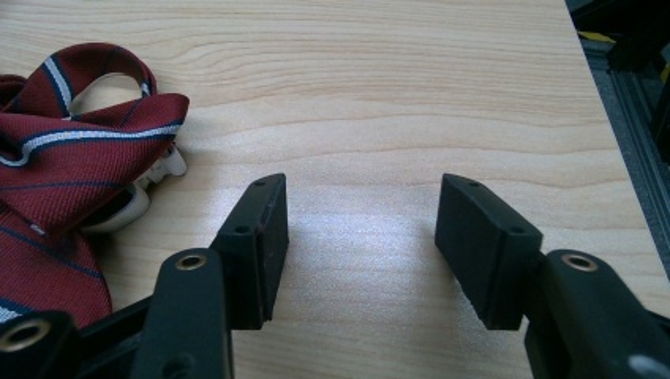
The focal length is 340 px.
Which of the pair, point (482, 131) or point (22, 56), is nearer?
point (482, 131)

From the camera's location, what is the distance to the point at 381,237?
0.368 ft

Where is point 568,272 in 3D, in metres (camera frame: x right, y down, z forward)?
(0.042, 0.015, 0.061)

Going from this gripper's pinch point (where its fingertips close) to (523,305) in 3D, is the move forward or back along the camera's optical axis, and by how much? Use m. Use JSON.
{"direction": "back", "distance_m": 0.041}

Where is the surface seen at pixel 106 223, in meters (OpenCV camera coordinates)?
(-0.071, 0.011, 0.106)

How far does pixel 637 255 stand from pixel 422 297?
72 mm

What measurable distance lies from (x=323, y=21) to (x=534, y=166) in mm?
115

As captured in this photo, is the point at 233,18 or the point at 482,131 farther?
the point at 233,18

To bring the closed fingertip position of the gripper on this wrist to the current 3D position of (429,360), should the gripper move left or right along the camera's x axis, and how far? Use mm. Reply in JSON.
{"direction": "right", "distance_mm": 17}

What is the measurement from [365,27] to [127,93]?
110 millimetres

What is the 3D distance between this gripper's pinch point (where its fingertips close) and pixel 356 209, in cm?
0.5

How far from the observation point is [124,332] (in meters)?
0.061

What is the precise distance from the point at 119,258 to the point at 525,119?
0.156 metres

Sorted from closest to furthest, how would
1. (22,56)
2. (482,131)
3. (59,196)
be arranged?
(59,196), (482,131), (22,56)

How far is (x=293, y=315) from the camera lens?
0.101 m

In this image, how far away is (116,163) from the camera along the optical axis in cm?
9.6

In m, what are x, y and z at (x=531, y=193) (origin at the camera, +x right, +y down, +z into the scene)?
(0.069, 0.002, 0.120)

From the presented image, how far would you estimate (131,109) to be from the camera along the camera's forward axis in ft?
0.368

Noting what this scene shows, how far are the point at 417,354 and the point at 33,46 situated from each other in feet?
0.676

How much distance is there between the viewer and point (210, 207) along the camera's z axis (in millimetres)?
117

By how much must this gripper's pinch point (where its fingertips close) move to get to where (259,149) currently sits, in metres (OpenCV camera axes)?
(-0.037, -0.022, 0.017)

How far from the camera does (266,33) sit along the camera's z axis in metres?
0.161

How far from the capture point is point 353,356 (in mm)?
95

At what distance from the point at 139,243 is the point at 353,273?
0.070m

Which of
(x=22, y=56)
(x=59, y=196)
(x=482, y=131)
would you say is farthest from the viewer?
(x=22, y=56)

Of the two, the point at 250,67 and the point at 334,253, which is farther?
the point at 250,67

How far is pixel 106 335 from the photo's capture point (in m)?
0.060
